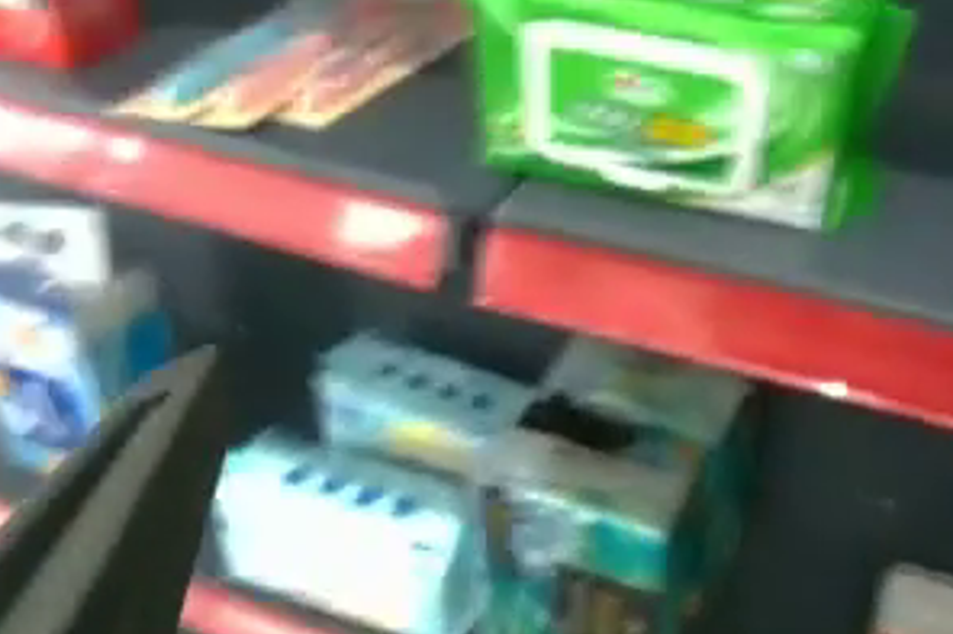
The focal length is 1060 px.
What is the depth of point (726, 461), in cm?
73.6
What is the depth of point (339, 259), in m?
0.535
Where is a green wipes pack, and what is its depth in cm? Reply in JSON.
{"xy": [677, 72], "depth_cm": 46.9}
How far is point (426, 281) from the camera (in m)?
0.521
